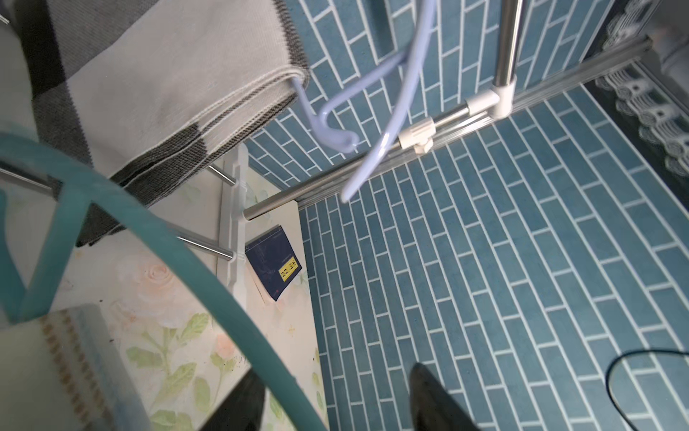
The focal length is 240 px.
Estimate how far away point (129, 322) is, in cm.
29.5
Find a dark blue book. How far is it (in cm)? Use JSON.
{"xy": [271, 256], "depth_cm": 58.2}
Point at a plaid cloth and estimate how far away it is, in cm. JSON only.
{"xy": [159, 79], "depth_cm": 15.8}
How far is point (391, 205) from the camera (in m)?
0.723
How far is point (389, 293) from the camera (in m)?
0.663
